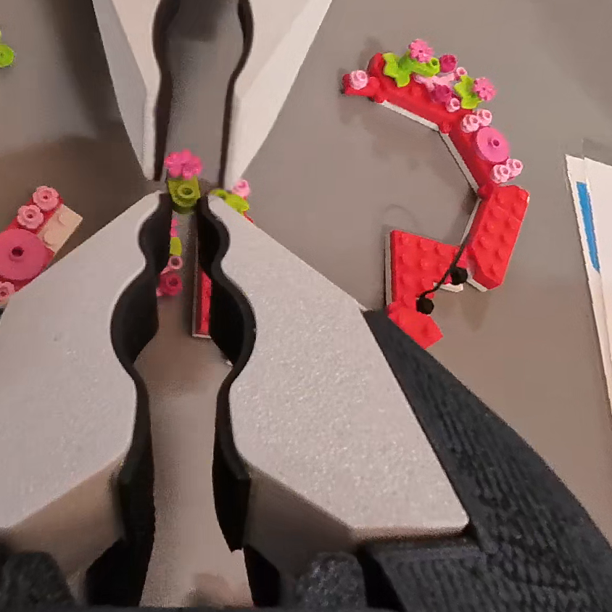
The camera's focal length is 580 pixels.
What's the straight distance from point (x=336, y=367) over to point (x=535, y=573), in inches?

1.3 inches or so.

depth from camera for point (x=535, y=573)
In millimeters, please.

Somewhere near 69 millimeters.

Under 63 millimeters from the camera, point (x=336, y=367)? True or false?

false

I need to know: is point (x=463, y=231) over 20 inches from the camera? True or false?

false

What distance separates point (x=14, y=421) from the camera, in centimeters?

About 7.2 centimeters from the camera.

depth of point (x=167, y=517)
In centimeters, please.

Its depth is about 17.1 centimeters.

